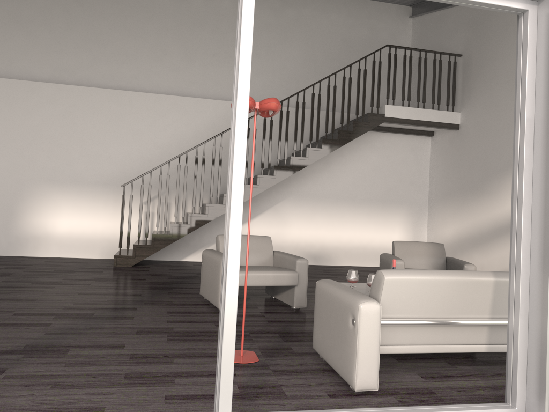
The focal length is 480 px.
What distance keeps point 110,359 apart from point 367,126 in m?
6.36

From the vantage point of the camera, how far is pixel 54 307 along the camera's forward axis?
14.7 feet

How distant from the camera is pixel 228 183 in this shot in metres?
2.17

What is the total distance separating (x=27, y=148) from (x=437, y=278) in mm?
7521

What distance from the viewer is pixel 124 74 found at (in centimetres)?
947

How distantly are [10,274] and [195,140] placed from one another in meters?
3.81

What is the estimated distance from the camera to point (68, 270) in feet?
22.2

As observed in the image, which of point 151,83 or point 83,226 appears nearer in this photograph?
point 83,226

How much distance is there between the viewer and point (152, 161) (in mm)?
8562

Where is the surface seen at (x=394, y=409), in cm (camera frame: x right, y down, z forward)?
(59, 110, 235)

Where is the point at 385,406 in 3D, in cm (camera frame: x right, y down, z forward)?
(60, 118, 256)

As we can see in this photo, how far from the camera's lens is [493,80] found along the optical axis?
7937 mm

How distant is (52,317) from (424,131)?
25.5ft

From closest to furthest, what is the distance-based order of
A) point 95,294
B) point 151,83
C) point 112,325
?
point 112,325, point 95,294, point 151,83

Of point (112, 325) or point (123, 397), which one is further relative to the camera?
point (112, 325)

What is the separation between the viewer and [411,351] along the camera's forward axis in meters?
2.90

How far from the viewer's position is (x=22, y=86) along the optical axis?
8144 millimetres

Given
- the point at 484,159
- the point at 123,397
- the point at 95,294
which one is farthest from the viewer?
the point at 484,159

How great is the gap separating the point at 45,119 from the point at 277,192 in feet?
14.1

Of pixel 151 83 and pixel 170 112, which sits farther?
pixel 151 83

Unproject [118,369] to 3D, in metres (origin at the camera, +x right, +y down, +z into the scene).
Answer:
(-0.96, 1.11, 2.91)

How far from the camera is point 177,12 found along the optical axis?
383 inches

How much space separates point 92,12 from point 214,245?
5208mm
